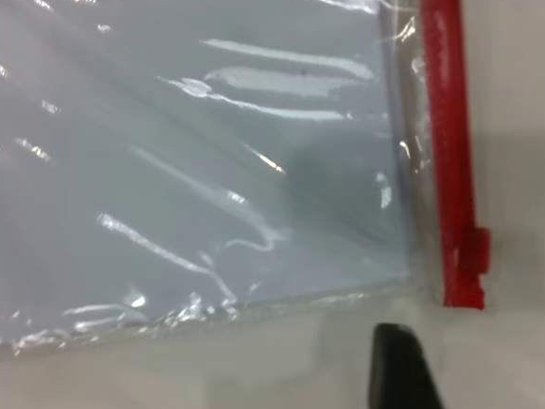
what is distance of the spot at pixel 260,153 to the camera 162 millimeters
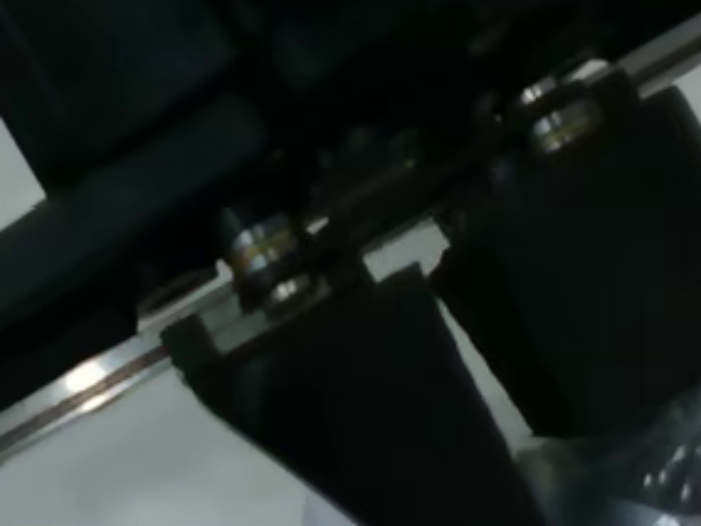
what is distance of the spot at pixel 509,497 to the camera 150 millimeters
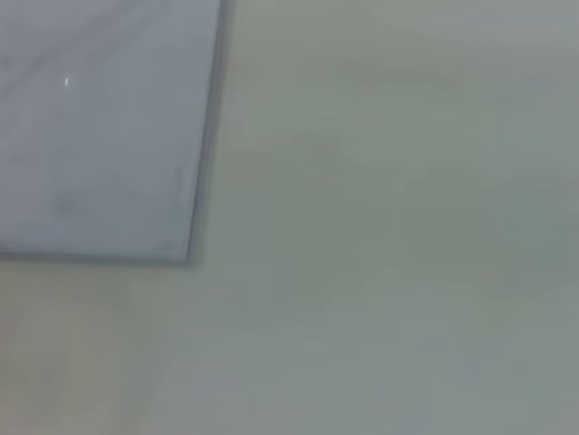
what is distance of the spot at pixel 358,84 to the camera 553 millimeters
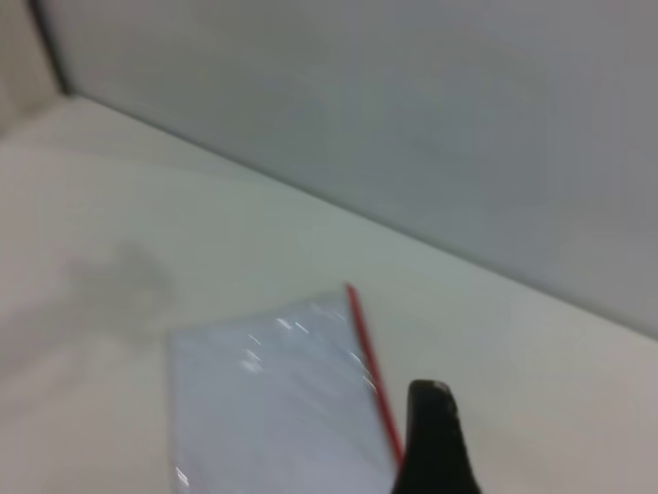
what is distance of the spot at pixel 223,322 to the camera 765 millimeters
